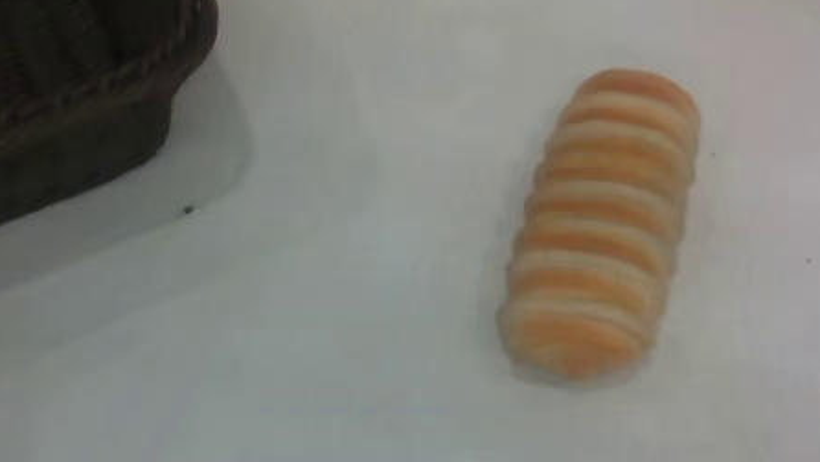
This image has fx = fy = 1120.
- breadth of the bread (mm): 65
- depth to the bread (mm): 457
